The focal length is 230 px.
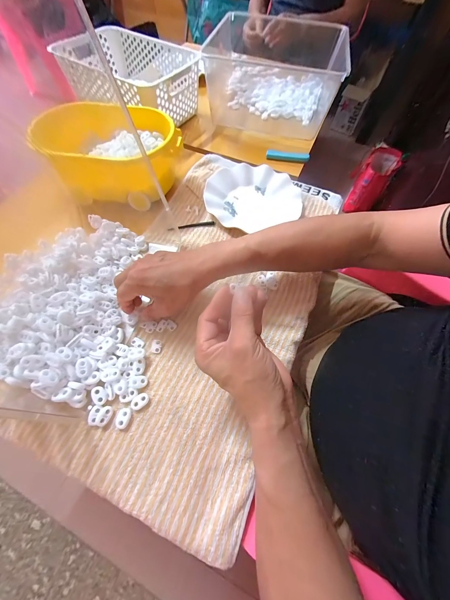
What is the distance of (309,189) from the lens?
0.49 m

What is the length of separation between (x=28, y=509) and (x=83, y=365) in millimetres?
708

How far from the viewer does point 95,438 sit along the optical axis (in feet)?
0.89

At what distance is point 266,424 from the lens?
0.658ft

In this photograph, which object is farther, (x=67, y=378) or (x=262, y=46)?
(x=262, y=46)

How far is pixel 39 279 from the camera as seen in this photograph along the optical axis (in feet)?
1.02

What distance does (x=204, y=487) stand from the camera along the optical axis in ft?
0.84

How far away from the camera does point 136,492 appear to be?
251 mm

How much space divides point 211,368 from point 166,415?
0.12m

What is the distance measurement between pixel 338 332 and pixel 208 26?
157.4 cm

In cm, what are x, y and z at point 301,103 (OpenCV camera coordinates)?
(21.5, -55.1, 64.6)

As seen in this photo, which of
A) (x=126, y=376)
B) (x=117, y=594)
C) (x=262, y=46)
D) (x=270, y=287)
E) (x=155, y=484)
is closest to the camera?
(x=155, y=484)

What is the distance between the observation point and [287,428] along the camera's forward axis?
0.21m

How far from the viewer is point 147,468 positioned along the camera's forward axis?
0.862ft

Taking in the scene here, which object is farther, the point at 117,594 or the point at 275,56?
the point at 275,56

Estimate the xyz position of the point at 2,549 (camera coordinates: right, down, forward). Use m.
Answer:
(-0.577, 0.646, 0.600)

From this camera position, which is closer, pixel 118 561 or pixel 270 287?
pixel 270 287

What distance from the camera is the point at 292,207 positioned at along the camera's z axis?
1.452ft

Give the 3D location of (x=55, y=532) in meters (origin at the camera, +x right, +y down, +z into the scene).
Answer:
(-0.457, 0.625, 0.622)

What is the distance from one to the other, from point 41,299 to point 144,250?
16.1 centimetres

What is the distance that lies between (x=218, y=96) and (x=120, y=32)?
0.28m

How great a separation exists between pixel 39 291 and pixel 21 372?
0.10 meters

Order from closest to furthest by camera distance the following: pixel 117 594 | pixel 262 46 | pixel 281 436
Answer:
pixel 281 436 < pixel 117 594 < pixel 262 46
